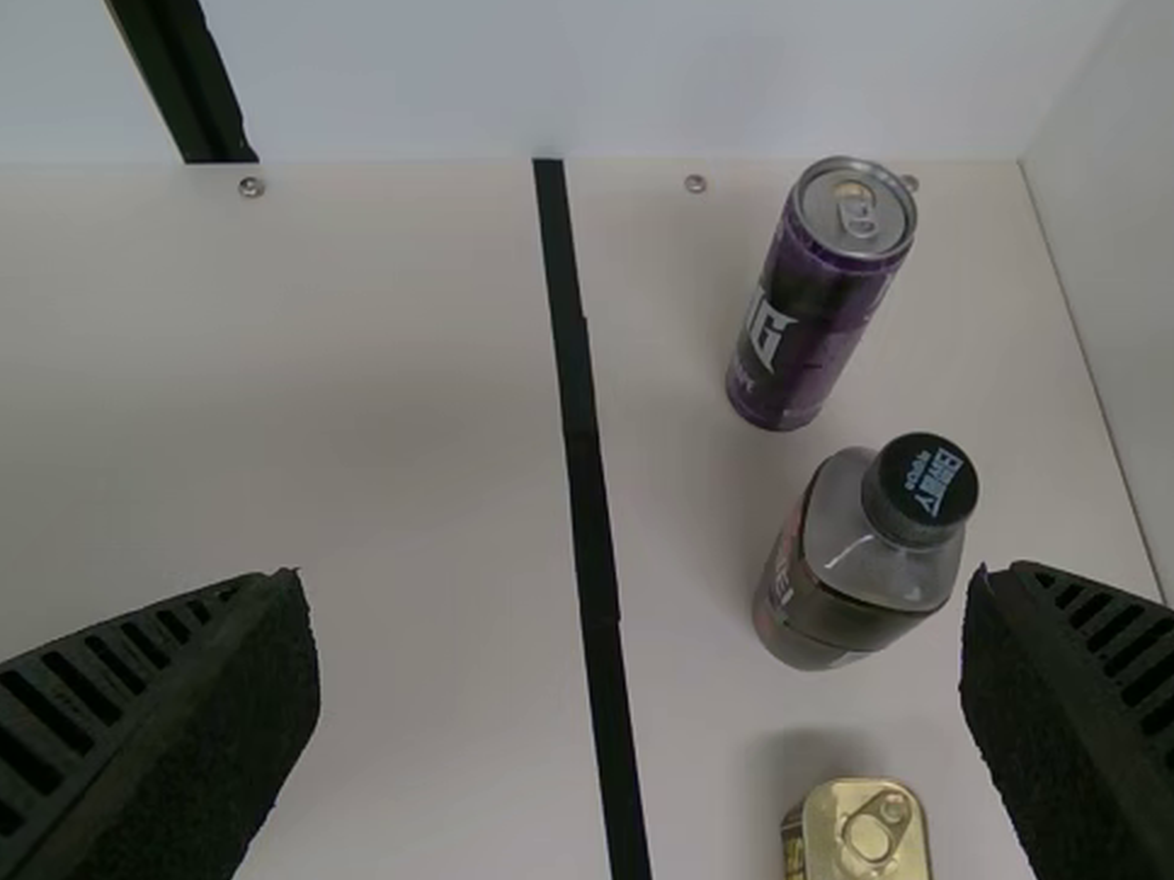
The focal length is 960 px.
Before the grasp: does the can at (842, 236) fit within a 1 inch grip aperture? no
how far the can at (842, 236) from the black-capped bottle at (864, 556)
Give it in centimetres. 13.7 centimetres
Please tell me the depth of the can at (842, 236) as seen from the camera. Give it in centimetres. 39.8 centimetres
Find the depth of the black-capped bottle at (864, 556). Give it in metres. 0.365 metres
